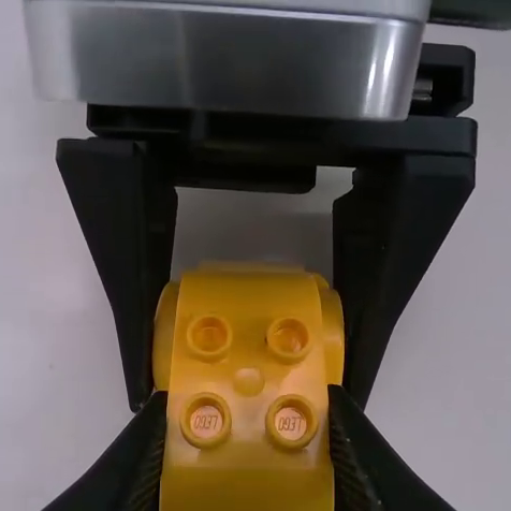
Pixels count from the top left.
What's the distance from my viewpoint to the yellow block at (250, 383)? 0.086 m.
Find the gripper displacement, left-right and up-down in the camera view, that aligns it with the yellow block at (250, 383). 0.001 m to the right, 0.013 m up.
